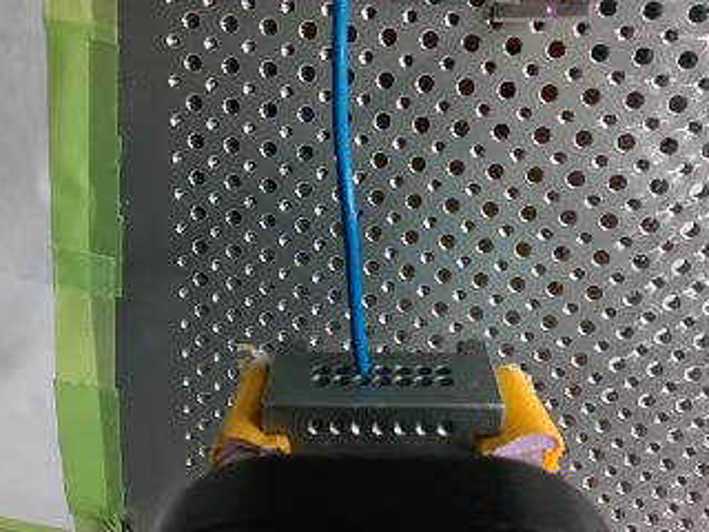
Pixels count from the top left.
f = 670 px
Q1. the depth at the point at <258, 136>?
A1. 357 mm

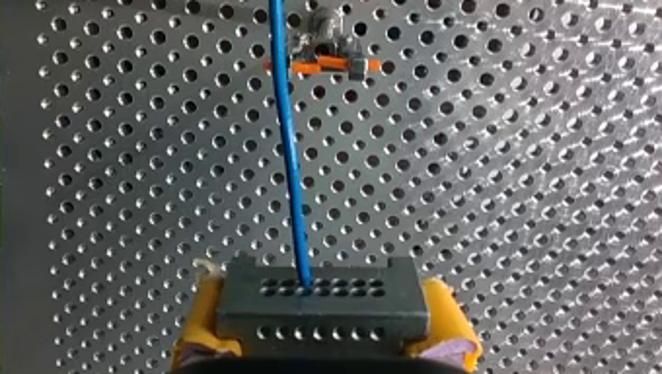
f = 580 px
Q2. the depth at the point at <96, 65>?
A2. 367 mm

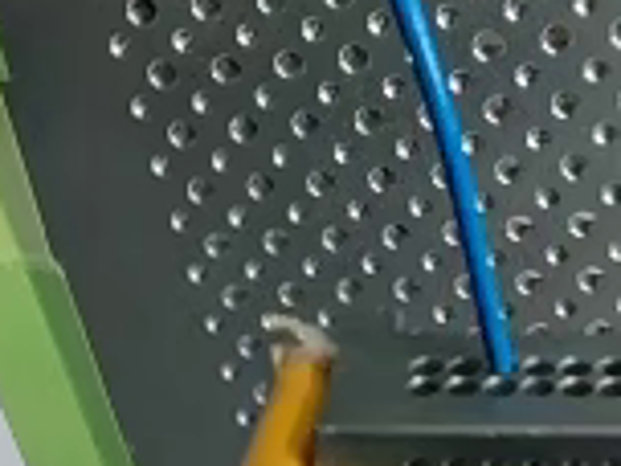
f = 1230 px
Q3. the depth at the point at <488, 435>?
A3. 110 mm

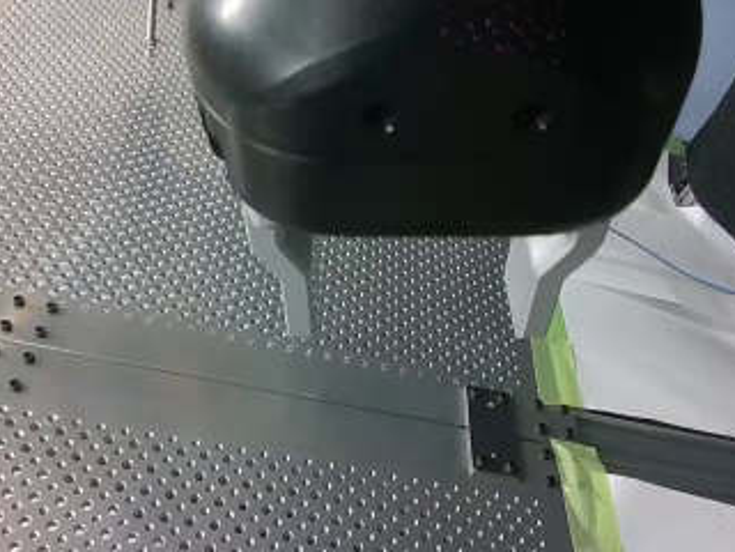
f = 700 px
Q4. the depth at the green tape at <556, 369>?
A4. 786 mm

